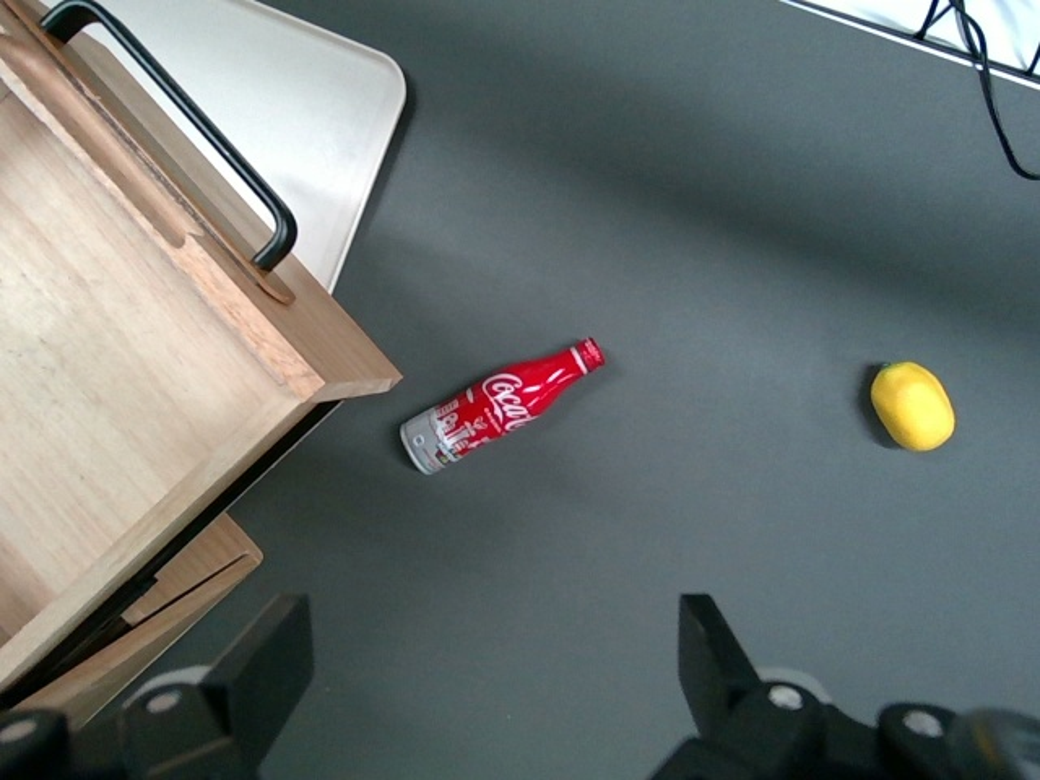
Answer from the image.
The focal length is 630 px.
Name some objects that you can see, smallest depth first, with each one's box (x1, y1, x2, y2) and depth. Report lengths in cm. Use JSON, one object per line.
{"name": "wooden drawer cabinet", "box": [0, 0, 400, 717], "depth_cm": 35.8}
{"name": "yellow lemon", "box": [871, 362, 956, 452], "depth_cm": 53.0}
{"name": "red coca-cola bottle", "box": [400, 338, 604, 474], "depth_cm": 53.8}
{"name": "white tray", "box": [102, 0, 406, 289], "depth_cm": 56.5}

